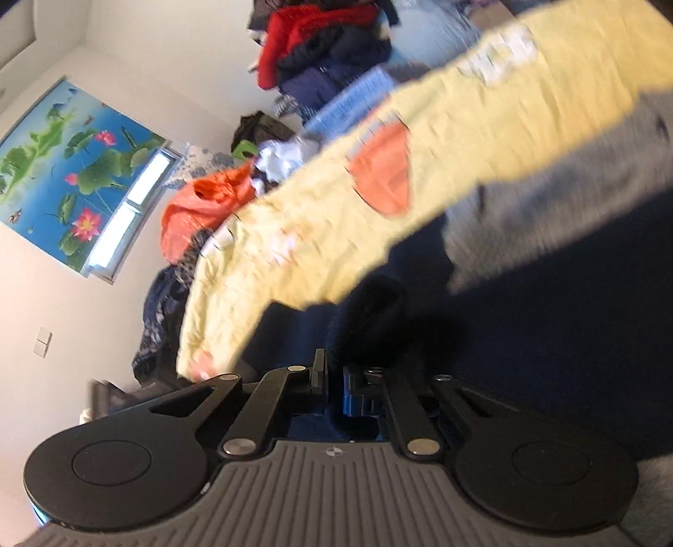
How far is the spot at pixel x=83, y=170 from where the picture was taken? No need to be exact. 1.6 m from the camera.
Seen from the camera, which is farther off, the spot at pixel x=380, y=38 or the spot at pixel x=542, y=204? Farther: the spot at pixel x=380, y=38
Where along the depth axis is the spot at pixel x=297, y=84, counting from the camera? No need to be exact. Somewhere near 1.2 m.
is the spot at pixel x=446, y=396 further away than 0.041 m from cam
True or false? true
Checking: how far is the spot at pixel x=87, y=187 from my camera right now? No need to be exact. The spot at pixel x=87, y=187 sits about 1.6 m away.
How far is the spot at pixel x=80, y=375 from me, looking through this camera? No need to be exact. The depth is 1.4 m.
